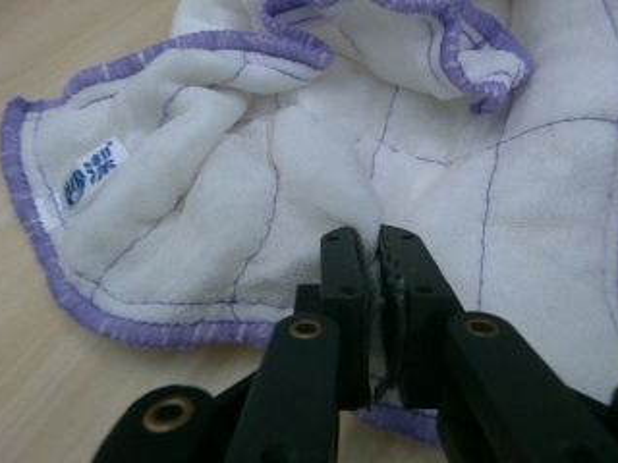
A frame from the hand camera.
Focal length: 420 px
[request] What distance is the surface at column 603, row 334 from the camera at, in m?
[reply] Approximately 0.090 m.
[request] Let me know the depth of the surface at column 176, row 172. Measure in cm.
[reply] Maybe 11.4 cm.
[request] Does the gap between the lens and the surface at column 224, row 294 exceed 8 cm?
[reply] Yes
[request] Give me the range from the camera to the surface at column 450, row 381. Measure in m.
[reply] Its depth is about 0.071 m.
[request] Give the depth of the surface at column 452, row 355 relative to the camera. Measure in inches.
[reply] Its depth is about 2.6 in.
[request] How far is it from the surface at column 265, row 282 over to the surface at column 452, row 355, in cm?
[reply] Around 4.8 cm, point to point.
